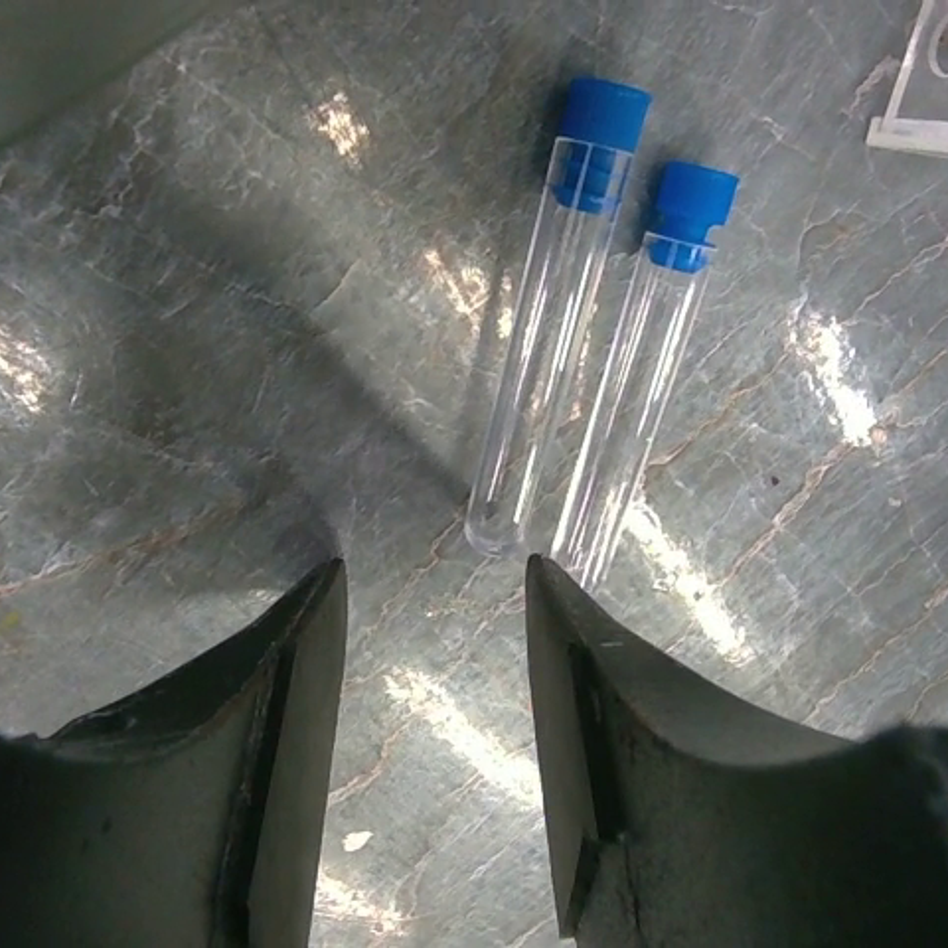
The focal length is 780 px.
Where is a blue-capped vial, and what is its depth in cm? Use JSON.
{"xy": [601, 127], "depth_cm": 11.8}
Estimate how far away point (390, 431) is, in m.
0.142
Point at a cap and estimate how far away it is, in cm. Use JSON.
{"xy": [698, 196], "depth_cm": 12.8}
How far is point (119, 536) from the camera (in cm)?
13.5
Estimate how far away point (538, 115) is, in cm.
12.5
